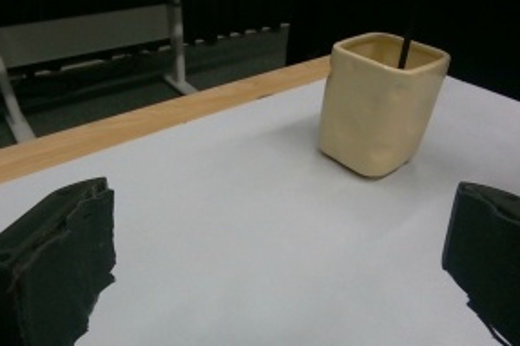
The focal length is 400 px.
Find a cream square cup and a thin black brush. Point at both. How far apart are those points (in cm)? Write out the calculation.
Cream square cup: at (383, 105), depth ~ 32.8 cm
Thin black brush: at (406, 46), depth ~ 34.4 cm
Difference across the image ~ 6.2 cm
Depth difference = 34.4 - 32.8 = 1.6 cm
Total distance = sqrt(difference across the image**2 + depth difference**2) = sqrt(6.2**2 + 1.6**2) = 6.4 cm
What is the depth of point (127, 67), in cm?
213.1
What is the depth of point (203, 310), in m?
0.259
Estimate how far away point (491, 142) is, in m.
0.445
